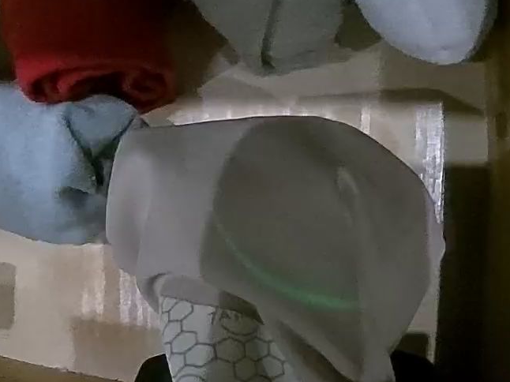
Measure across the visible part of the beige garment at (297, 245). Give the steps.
True span ≈ 6.8 cm
Edges: (111, 182), (426, 290)
Span in the image = √((426 - 111)² + (290 - 182)²) = 333 px
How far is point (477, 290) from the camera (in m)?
0.156
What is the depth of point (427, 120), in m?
0.159
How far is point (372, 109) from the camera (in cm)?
16.2
